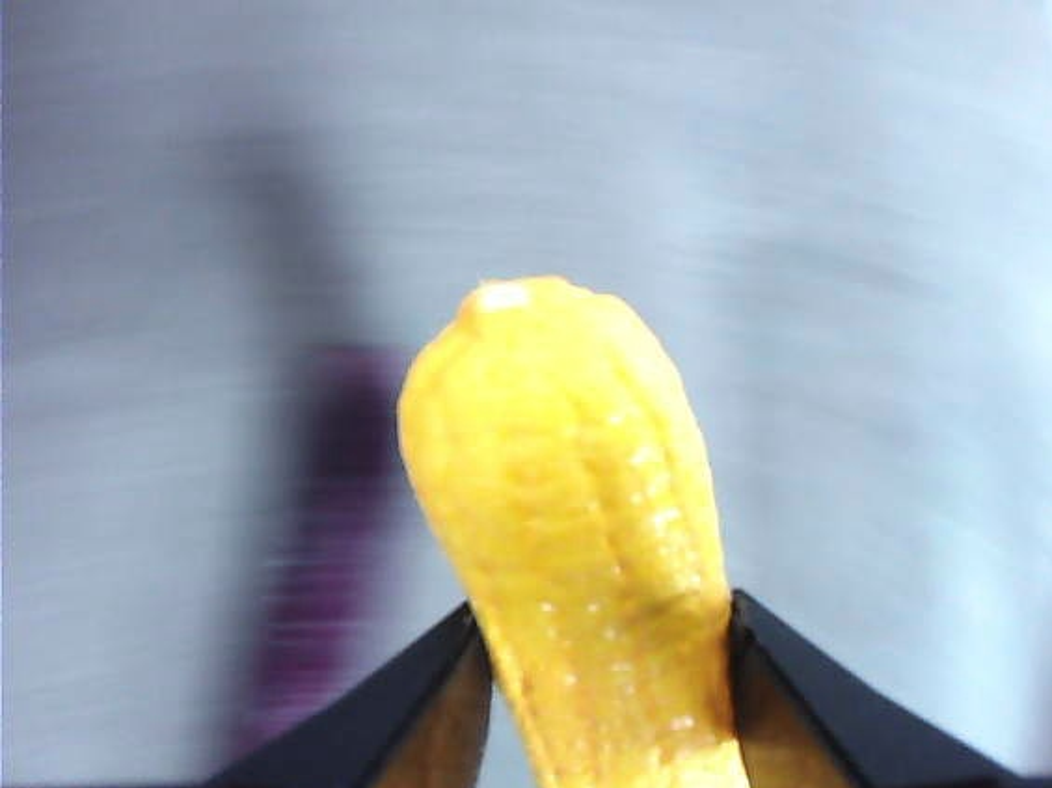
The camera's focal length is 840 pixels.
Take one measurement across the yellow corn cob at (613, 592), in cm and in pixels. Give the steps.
True size ~ 3.5 cm
Edge pixels: (487, 640), (721, 553)
Size in pixels = sqrt((721 - 487)**2 + (640 - 553)**2) = 250 px
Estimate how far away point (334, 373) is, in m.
0.294
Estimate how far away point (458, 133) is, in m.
0.327
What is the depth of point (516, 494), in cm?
10.7
